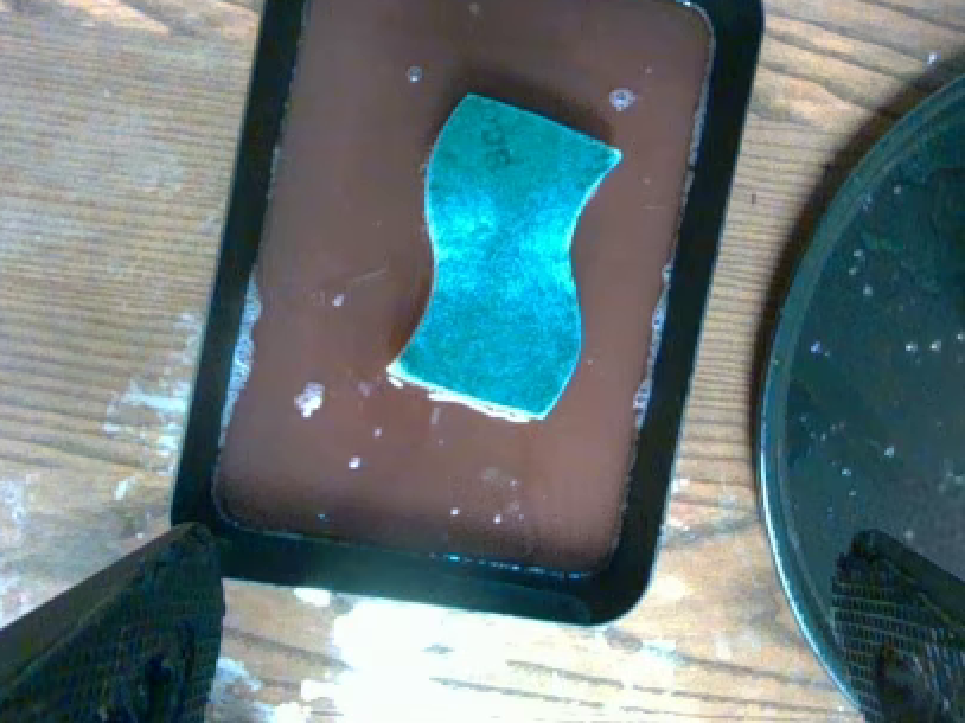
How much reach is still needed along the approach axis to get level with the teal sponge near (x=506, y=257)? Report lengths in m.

about 0.206 m

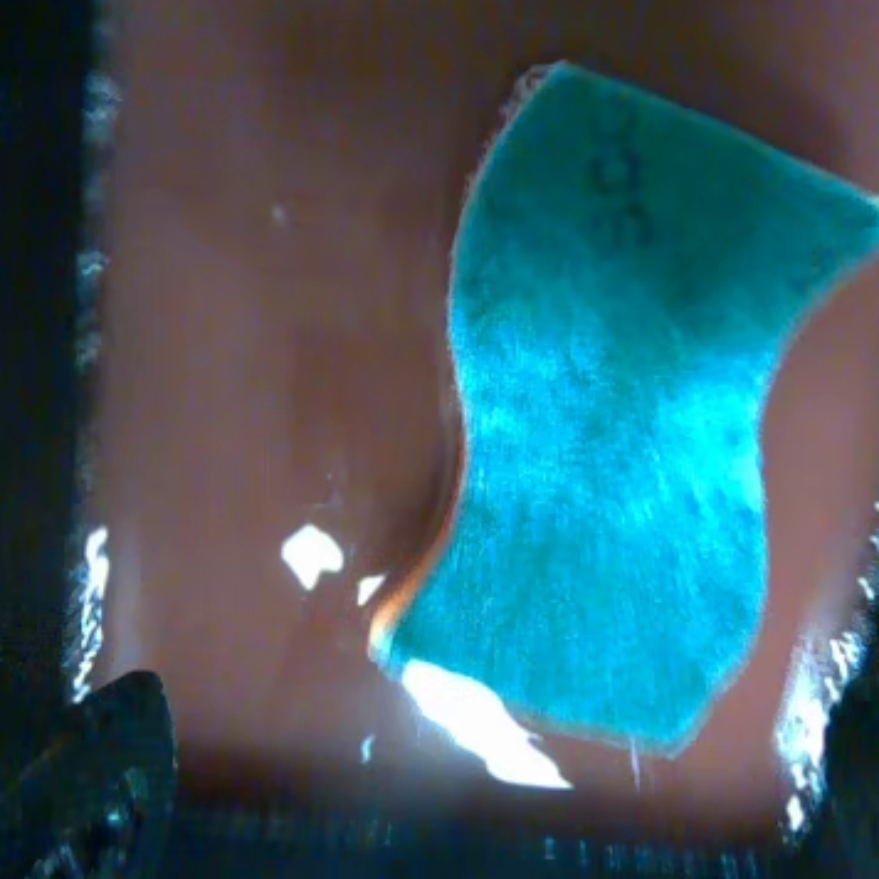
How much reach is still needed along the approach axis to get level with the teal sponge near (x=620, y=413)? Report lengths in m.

about 0.064 m

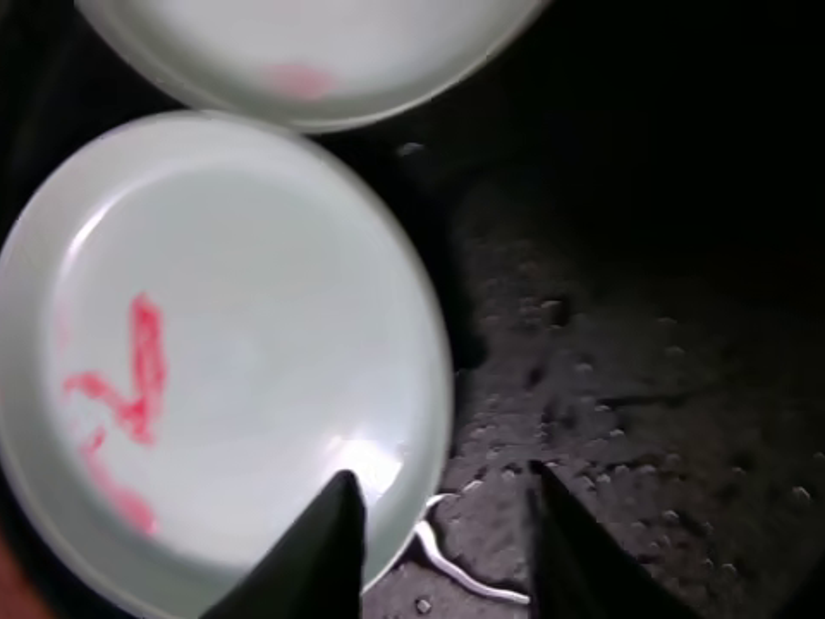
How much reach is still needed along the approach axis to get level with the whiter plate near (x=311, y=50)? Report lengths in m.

about 0.133 m

